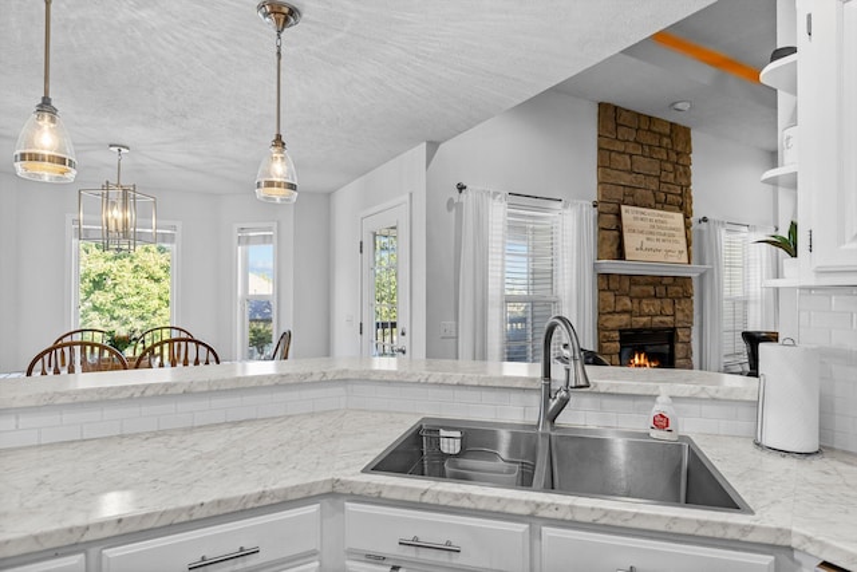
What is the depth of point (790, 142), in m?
1.498
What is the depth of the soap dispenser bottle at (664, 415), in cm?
152.6
